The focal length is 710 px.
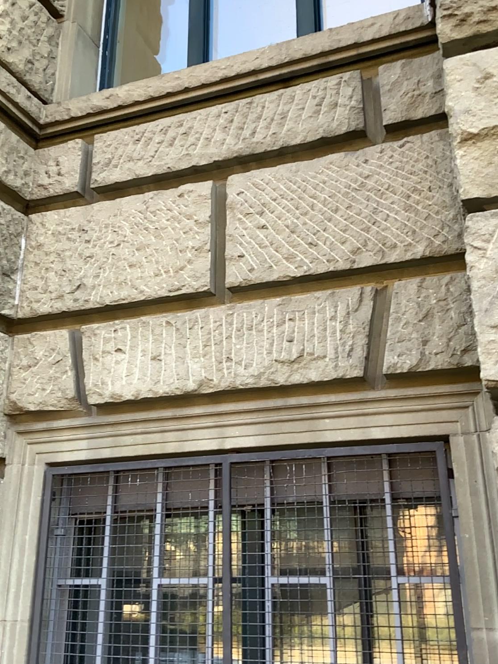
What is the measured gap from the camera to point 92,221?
2.70 m

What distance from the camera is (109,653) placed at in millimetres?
2507

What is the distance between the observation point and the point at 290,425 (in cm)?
225

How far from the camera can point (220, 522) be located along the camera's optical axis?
2304 mm

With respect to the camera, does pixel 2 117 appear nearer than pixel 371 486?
No

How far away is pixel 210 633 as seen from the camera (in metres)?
2.20

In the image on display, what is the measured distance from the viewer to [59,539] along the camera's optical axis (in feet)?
8.36

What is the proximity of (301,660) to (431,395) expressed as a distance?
2.80 ft

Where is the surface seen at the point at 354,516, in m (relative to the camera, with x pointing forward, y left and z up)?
(2.16, -0.32, -0.55)

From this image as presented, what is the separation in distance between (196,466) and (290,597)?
52 centimetres

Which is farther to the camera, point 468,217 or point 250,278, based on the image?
point 250,278

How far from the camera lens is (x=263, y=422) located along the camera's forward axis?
228 centimetres

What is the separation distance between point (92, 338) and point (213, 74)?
3.66 ft

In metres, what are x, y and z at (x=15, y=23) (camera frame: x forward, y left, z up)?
(2.92, 0.98, 1.29)

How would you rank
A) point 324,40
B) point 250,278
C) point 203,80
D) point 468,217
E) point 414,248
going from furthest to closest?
point 203,80 → point 324,40 → point 250,278 → point 414,248 → point 468,217

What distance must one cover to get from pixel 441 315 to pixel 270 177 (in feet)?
2.63

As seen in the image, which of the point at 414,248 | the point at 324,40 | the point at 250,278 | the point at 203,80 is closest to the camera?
the point at 414,248

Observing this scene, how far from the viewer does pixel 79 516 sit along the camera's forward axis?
2564 mm

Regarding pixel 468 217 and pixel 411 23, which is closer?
pixel 468 217

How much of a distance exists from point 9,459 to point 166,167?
120cm

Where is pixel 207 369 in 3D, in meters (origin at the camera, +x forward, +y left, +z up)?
(2.33, 0.14, -0.12)

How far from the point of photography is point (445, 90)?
6.30 ft

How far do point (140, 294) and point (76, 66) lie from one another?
1388mm
